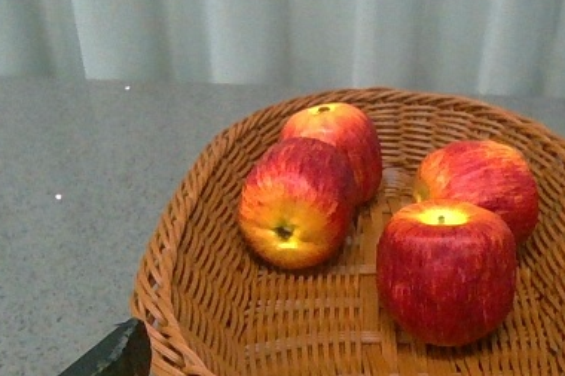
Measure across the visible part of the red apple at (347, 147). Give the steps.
Real span ≈ 6.8 cm
Edges: (305, 109), (382, 178)
Span in pixels = √((382 − 305)² + (178 − 109)²) = 103 px
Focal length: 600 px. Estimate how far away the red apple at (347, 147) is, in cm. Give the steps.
Depth = focal length × real span / span in pixels = 600 × 6.8 / 103 = 39.6 cm
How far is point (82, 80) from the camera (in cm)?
67.9
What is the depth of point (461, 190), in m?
0.318
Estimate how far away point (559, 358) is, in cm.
28.8
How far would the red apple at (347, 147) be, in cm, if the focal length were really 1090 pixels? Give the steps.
Depth = focal length × real span / span in pixels = 1090 × 6.8 / 103 = 72.0 cm
